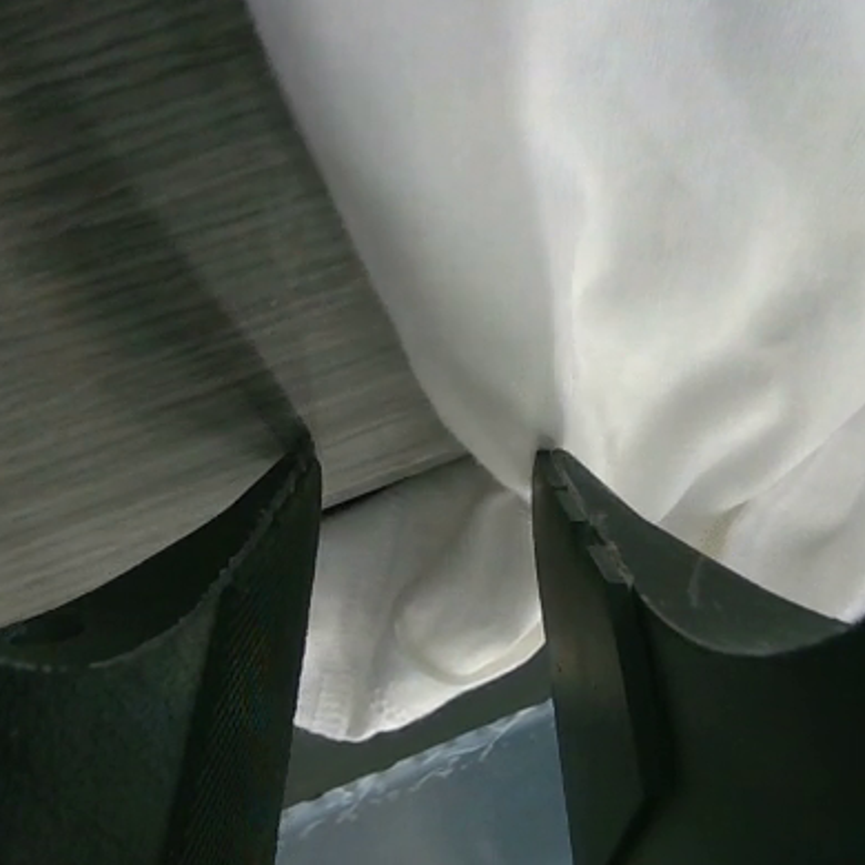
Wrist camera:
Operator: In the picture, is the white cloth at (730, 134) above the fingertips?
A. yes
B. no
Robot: A.
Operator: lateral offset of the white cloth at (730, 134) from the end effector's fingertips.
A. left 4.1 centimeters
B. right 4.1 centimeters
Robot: B.
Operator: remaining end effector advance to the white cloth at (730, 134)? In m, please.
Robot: 0.014 meters.
